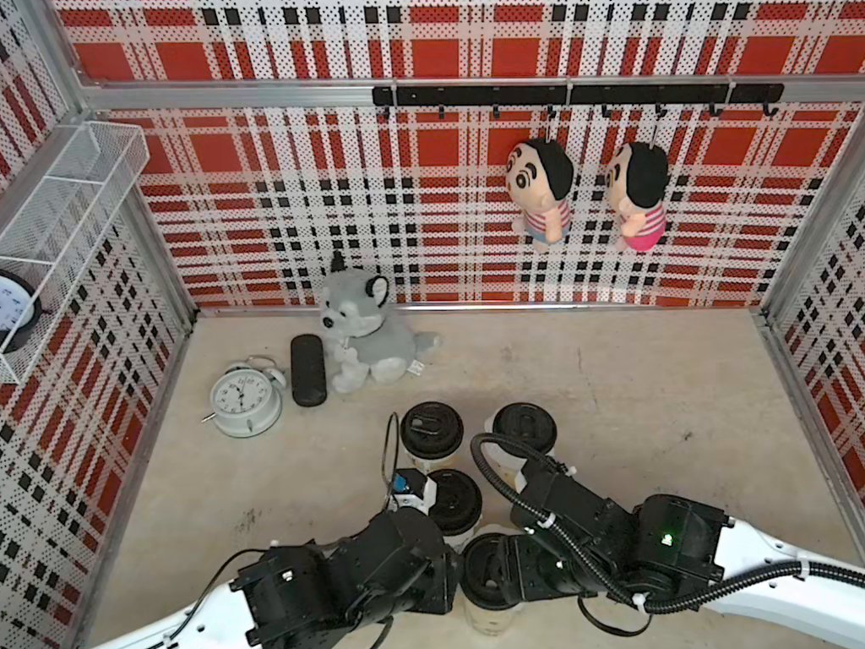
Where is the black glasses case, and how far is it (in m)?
(307, 352), 1.151 m
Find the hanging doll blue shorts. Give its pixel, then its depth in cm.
(538, 170), 93.0 cm
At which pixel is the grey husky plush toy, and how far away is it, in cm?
(367, 342), 104.6 cm
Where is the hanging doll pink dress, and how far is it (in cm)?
(639, 172), 97.5 cm
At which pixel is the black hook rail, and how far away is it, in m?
(715, 96), 0.903 m
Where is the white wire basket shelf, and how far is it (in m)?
(13, 295), 0.674 m
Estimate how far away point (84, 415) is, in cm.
94.9
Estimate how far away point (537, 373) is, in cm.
113.9
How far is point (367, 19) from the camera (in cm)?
84.9
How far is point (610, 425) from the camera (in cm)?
106.6
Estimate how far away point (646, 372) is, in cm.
114.0
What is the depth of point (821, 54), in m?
0.894
